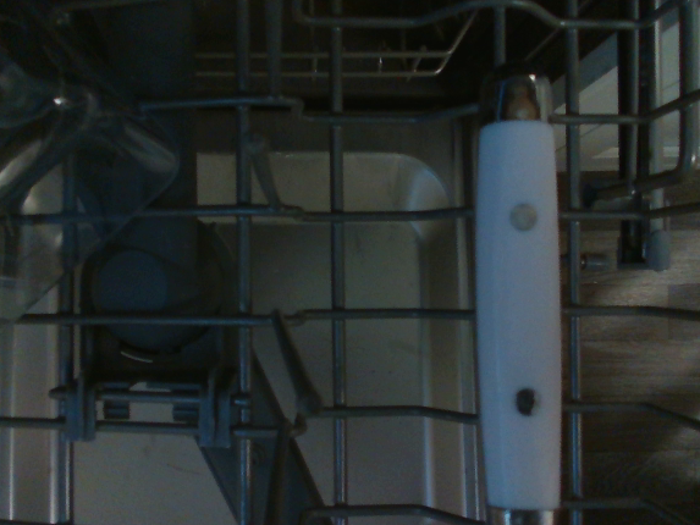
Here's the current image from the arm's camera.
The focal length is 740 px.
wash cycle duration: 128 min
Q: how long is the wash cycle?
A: The wash cycle is 128 minutes.
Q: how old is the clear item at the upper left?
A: I can't tell its age from a photo.
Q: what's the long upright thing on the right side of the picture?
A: A white handle with two round rivets
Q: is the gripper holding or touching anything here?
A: No gripper or grasp visible
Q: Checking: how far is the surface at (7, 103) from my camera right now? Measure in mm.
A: Measured from the camera, the surface at (7, 103) is 132 millimetres away.
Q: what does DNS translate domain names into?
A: IP addresses
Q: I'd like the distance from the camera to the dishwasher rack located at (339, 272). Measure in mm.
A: The distance between the lens and the dishwasher rack located at (339, 272) is 238 millimetres.
